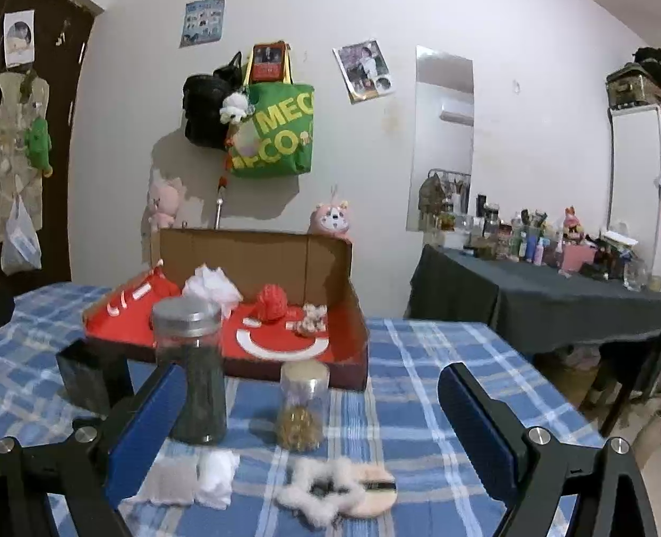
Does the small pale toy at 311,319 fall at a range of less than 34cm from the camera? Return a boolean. false
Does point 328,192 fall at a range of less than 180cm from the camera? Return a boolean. true
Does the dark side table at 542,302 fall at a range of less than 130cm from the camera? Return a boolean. true
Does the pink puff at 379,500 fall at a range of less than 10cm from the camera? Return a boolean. false
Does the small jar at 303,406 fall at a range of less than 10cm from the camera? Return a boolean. false
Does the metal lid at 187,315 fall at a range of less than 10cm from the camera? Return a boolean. false
